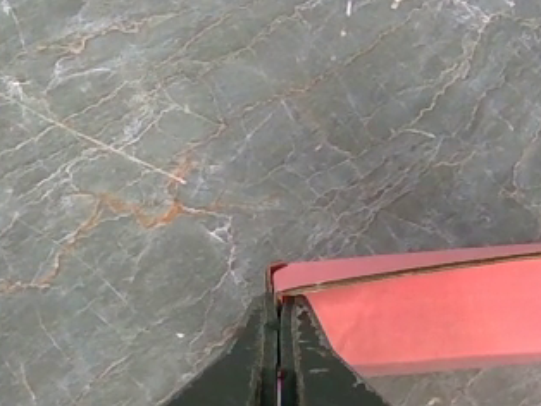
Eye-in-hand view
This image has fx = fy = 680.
The depth at point (422,159) is 256 mm.
The camera's distance to point (42,324) comes out to 231 mm.
The image puts point (138,148) at a depth of 258 mm.
Point (529,135) lies at roughly 260 mm from the camera.
The camera is separated from point (460,379) by 224 mm.
The depth at point (12,288) is 236 mm.
From the viewpoint of this photo, point (95,52) is 274 mm away.
